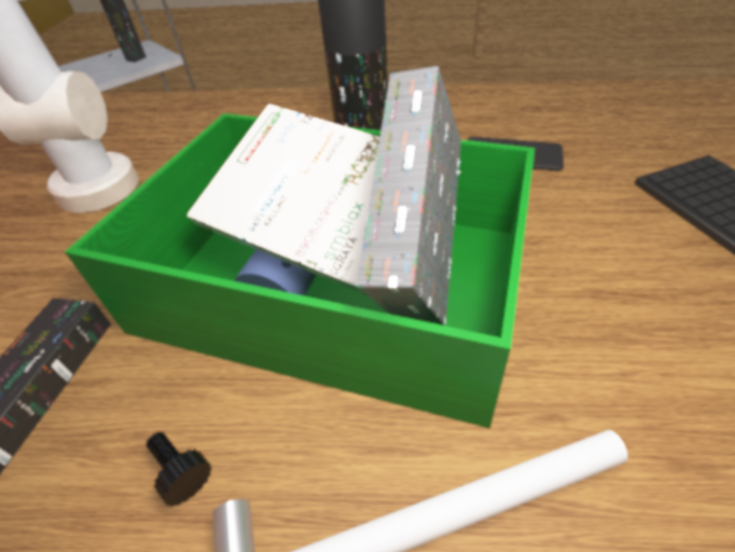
Prompt: Taking depth into account, what's the distance between the box located at 412,201 and the bolt located at 177,470?
a. 26 cm
b. 54 cm
c. 13 cm
d. 112 cm
Response: a

Prompt: Taking depth into account, what's the distance between the book located at 295,194 and the bottle located at 353,24?
a. 9 cm
b. 16 cm
c. 28 cm
Response: c

Prompt: Taking depth into account, what's the distance between the spot at pixel 130,223 and the spot at pixel 304,189?
a. 38 cm
b. 18 cm
Response: b

